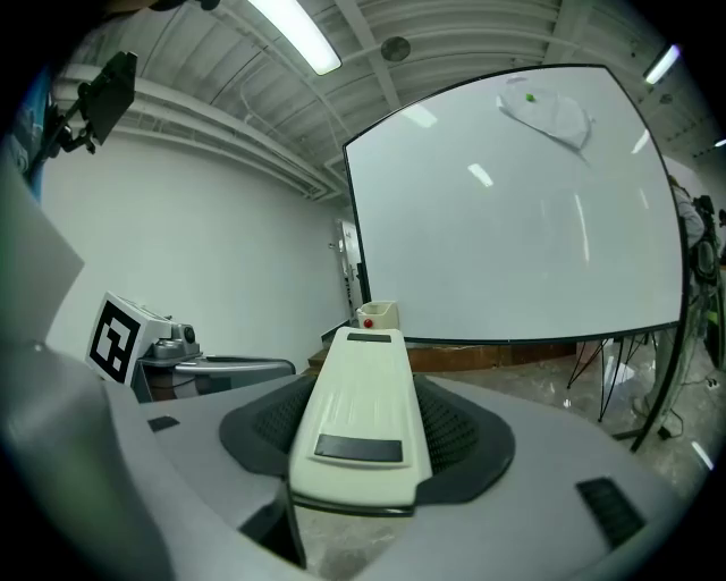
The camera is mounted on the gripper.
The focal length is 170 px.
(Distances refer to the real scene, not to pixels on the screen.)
How much distance lies between point (420, 333) and point (302, 327), point to point?
My estimate is 6.5 feet.
How far away does point (420, 333) sit from the point where this was shot?
The camera is 2.0 feet from point (420, 333).
is point (322, 235) nearer to camera compared to point (302, 327)
Yes or no?
No
Depth estimate for point (305, 247), please.
Maybe 8.1 feet.
Nearer to camera: point (368, 211), or point (490, 373)?
It's point (368, 211).
what is distance of point (477, 394) to the camera
Roughly 0.2 feet from the viewpoint.
How far is point (368, 211) to point (305, 247)?
6.7 feet or so.
